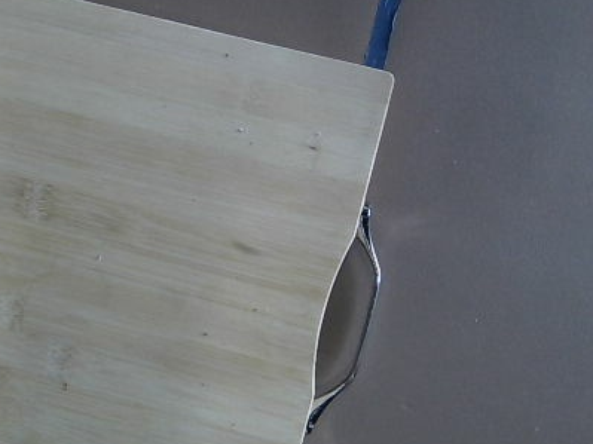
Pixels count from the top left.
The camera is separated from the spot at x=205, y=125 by 33.9 centimetres.
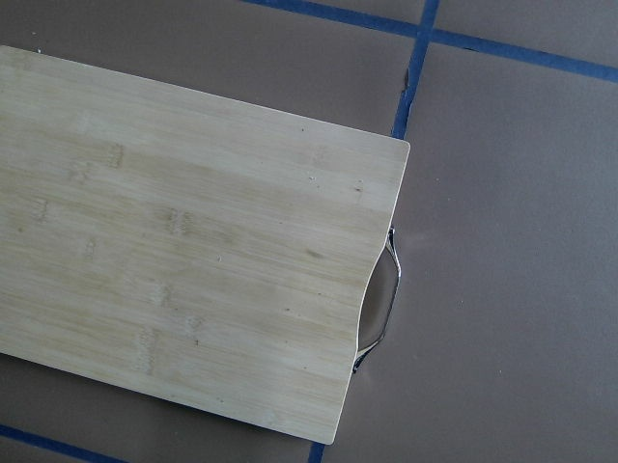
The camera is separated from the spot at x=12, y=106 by 35.9 centimetres.
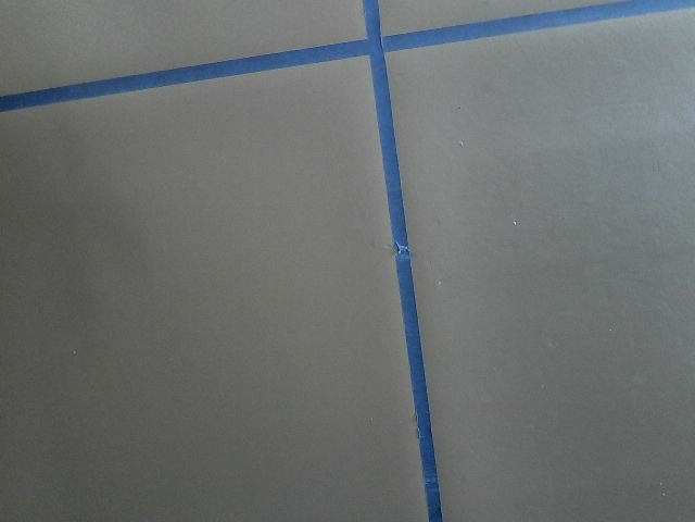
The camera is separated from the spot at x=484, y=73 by 32.3 centimetres.
